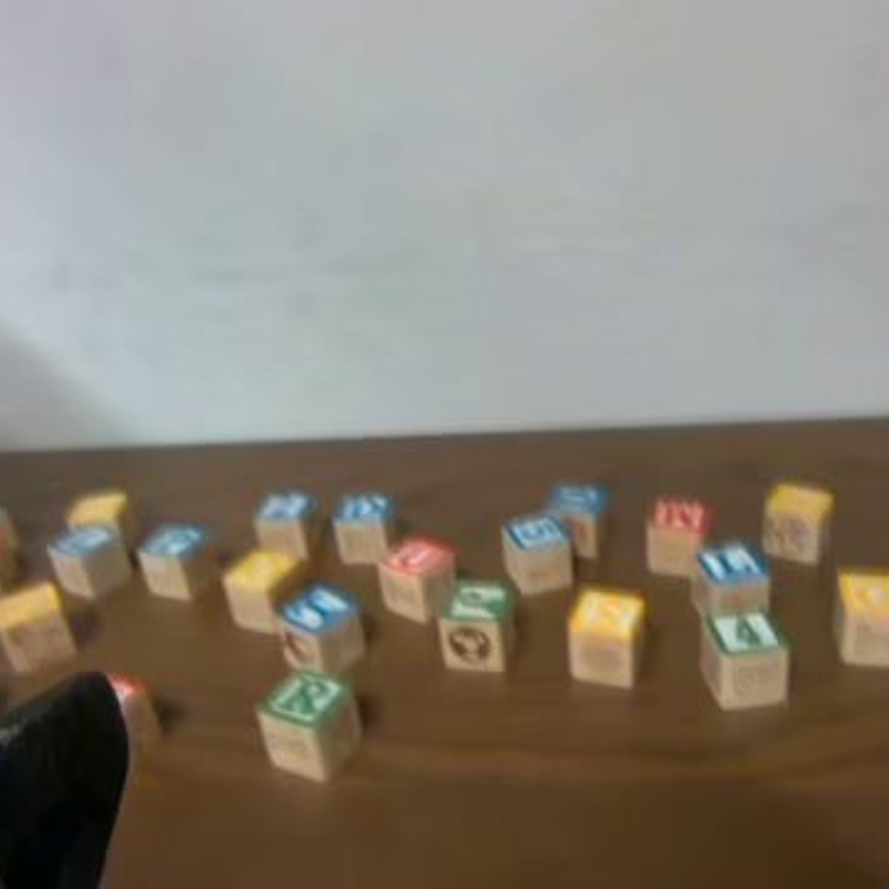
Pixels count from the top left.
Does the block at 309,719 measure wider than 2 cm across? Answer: Yes.
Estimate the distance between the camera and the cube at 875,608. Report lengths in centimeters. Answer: About 36 cm.
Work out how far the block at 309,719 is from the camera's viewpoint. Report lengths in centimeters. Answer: About 33 cm.
